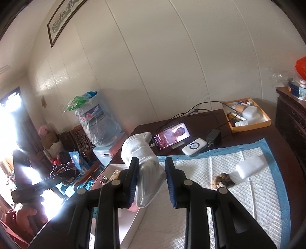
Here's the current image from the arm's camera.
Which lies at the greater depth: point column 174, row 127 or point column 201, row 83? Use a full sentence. Checking point column 174, row 127 against point column 201, row 83, the farther from the camera turns out to be point column 201, row 83.
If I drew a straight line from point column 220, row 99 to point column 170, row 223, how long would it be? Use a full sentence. The estimated distance from point column 170, row 223 to point column 220, row 99 is 697 millimeters.
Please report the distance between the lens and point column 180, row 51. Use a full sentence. The camera's distance to point column 180, row 51 comes out to 563 millimeters.
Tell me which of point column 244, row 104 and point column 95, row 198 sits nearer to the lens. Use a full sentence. In the depth comparison of point column 244, row 104 and point column 95, row 198, the closer one is point column 95, row 198.
